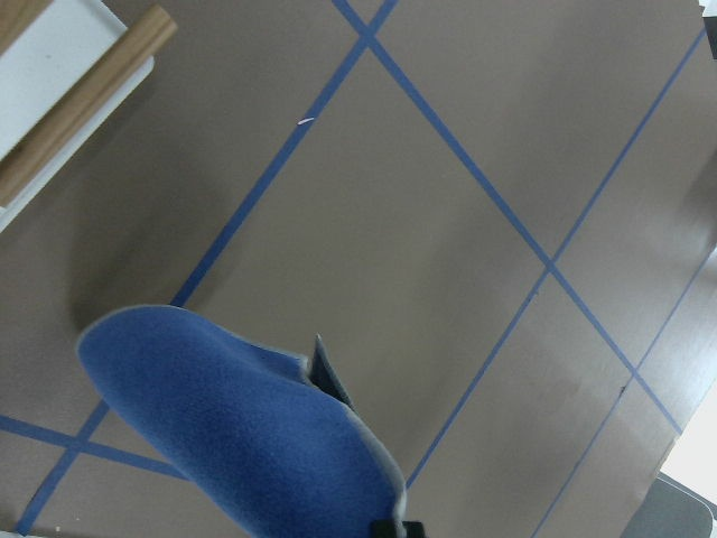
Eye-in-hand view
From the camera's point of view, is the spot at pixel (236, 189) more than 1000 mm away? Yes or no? No.
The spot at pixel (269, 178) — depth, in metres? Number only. 0.42
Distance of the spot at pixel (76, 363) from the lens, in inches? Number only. 15
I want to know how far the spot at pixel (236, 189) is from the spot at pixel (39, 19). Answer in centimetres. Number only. 16
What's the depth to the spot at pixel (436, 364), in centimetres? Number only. 61
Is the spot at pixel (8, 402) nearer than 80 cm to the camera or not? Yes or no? Yes.
